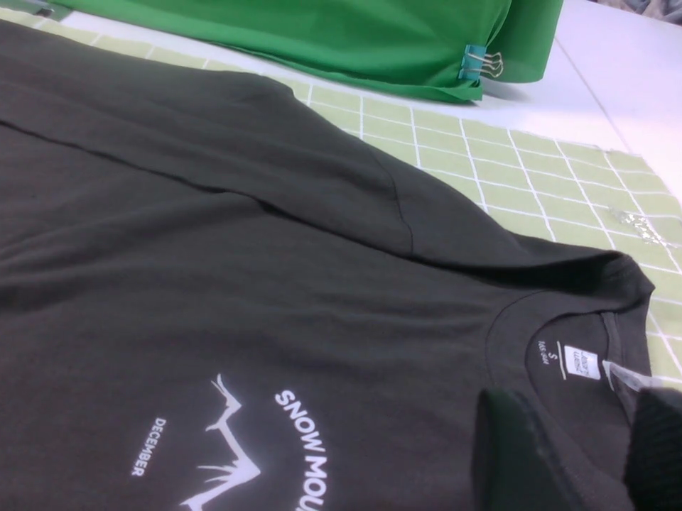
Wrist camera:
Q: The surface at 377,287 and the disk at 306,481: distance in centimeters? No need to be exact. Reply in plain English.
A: I can't find the disk in this picture.
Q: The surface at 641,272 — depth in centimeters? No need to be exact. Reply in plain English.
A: The range from the camera to the surface at 641,272 is 43cm.
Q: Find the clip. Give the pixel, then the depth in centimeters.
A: 475,63, 65cm
